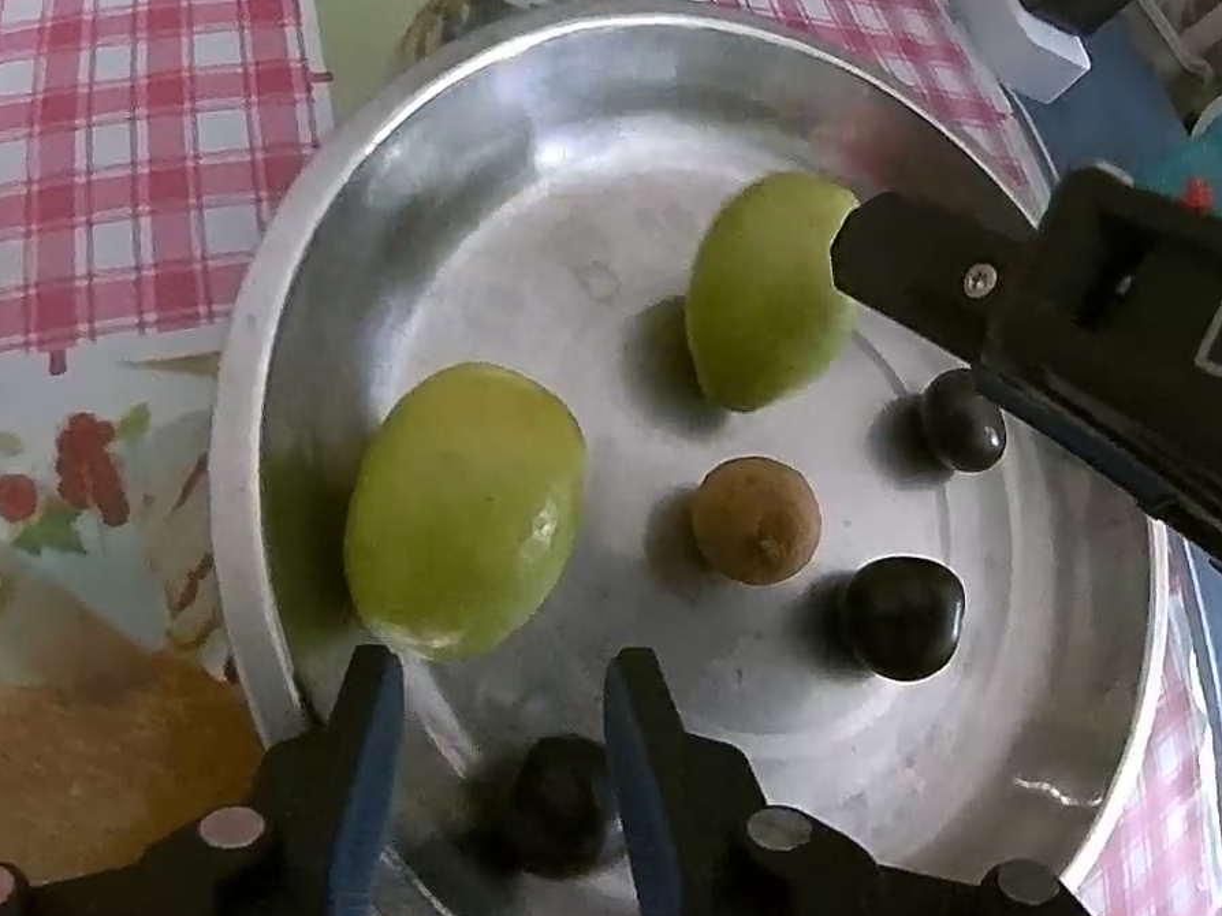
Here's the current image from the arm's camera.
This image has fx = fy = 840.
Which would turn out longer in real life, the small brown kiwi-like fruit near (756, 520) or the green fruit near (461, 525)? green fruit
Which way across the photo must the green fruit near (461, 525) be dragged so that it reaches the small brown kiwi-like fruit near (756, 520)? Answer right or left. right
